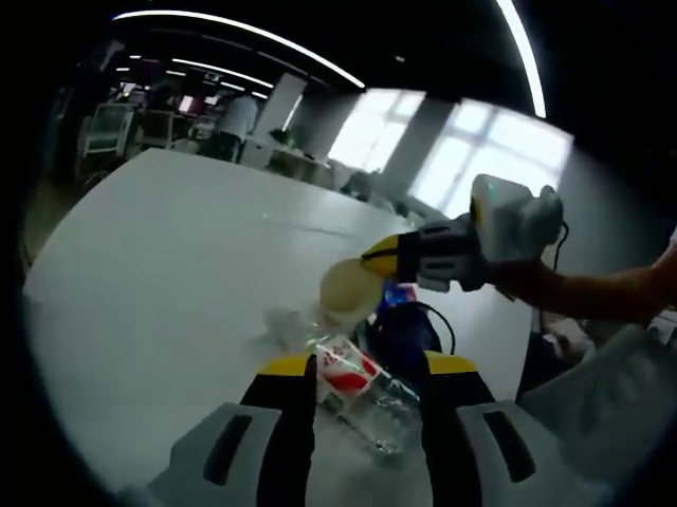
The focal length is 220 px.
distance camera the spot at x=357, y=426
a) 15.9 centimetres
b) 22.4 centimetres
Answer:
a)
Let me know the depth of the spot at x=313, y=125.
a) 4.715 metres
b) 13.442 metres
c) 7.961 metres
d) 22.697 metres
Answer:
a)
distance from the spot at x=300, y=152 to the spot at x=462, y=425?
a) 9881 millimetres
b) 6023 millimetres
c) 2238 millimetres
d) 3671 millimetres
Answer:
d)
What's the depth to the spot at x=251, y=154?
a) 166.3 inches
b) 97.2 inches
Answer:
b)
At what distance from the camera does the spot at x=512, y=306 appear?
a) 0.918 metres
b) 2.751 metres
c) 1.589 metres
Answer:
a)
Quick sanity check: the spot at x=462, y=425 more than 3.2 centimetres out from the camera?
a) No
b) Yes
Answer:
b)
